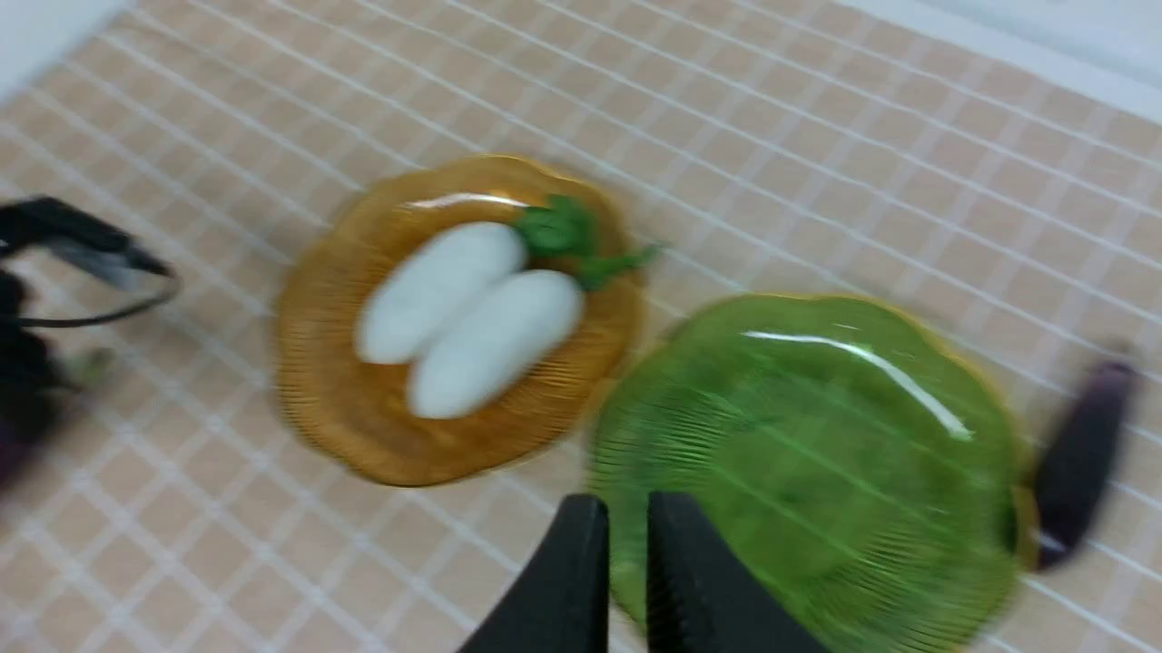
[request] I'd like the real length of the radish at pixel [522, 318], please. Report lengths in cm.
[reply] 12.0 cm
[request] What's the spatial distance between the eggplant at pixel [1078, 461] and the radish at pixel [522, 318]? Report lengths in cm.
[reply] 29.7 cm
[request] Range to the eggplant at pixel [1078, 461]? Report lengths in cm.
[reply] 41.7 cm
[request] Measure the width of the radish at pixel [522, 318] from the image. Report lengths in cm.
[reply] 4.9 cm
